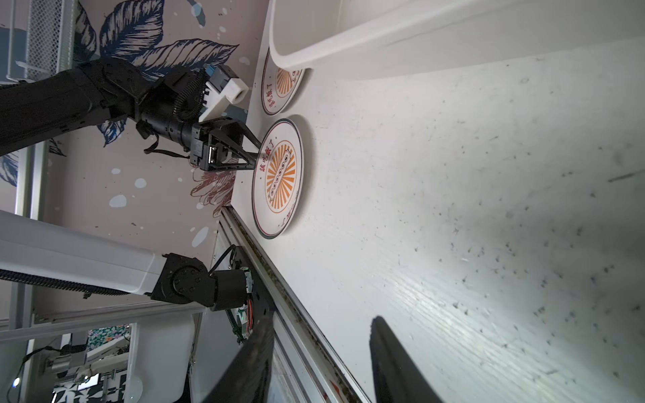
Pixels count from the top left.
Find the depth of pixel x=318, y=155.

About 298 millimeters.

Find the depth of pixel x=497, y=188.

About 140 millimeters.

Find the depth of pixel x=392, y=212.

About 199 millimeters.

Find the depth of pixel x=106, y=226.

About 539 millimeters.

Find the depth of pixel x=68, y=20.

About 392 millimeters.

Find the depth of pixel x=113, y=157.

About 513 millimeters.

